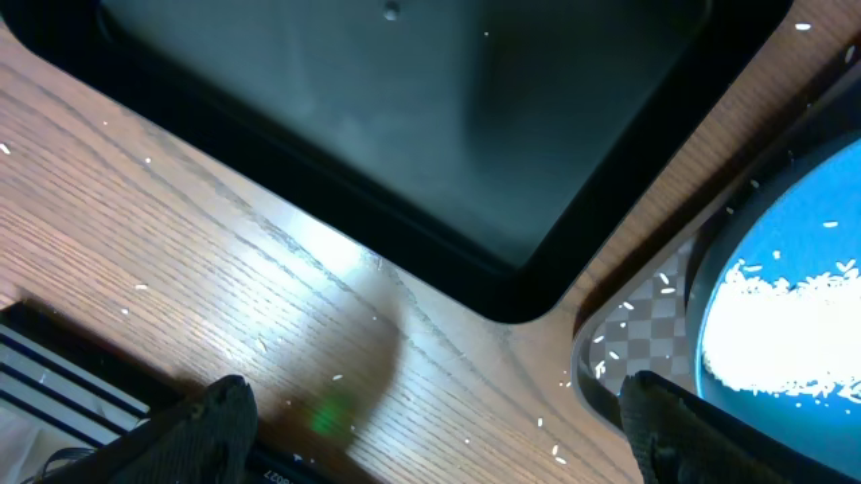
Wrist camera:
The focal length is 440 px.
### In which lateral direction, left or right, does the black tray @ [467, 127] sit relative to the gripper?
right

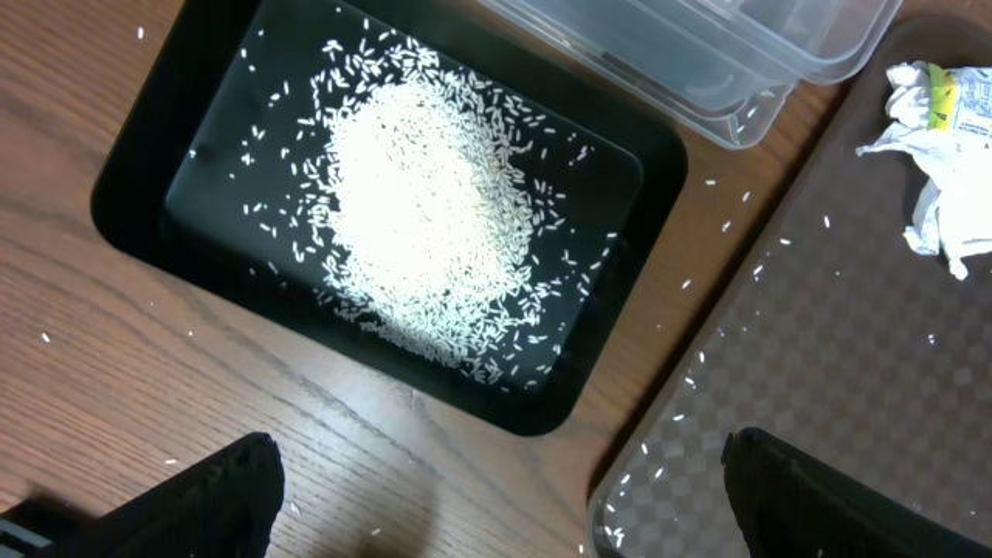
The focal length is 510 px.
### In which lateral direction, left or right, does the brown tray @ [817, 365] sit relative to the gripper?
right

